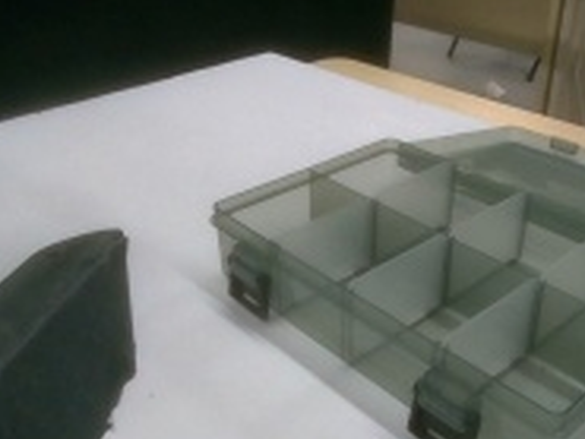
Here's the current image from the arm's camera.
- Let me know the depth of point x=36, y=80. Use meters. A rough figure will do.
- Around 0.90m.
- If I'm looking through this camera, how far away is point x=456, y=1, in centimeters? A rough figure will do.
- Around 206cm.
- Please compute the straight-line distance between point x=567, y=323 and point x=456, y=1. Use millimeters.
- Around 1949mm.
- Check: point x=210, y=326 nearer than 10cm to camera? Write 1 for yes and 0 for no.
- 0
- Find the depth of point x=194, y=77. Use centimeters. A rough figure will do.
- Around 66cm.
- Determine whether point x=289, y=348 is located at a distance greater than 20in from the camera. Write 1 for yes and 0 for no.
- 0
